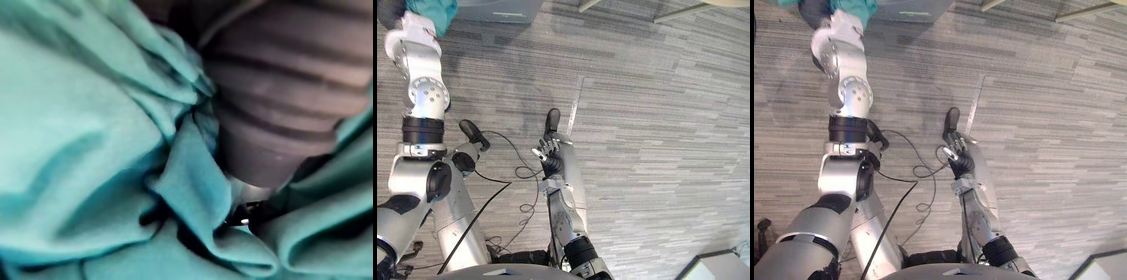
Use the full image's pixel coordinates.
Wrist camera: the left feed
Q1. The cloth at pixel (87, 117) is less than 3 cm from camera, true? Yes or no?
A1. No

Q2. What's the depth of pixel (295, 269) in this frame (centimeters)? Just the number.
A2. 6.4

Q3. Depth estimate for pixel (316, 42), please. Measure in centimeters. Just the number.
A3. 4.7

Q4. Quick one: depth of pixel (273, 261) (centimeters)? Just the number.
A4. 6.2

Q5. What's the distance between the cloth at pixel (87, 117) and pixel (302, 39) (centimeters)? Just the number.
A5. 6.0

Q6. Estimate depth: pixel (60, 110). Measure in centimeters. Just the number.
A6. 4.3

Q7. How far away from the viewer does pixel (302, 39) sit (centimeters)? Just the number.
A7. 4.7

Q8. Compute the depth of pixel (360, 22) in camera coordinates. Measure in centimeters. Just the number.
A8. 4.4

